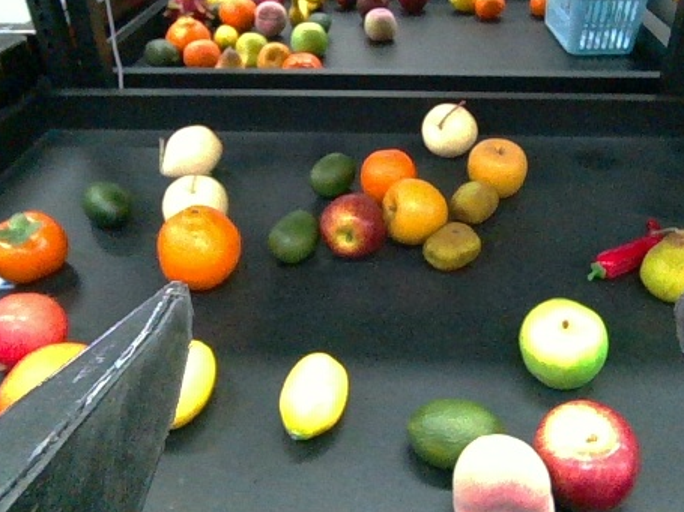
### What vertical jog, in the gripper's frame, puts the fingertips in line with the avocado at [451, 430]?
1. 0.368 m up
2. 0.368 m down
2

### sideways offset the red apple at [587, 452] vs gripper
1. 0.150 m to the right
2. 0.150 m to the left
1

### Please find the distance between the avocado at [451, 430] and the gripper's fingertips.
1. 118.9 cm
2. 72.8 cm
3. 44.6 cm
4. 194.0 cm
3

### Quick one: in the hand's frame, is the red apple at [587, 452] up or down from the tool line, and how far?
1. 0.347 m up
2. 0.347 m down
2

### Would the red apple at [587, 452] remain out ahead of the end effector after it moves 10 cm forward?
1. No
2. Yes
2

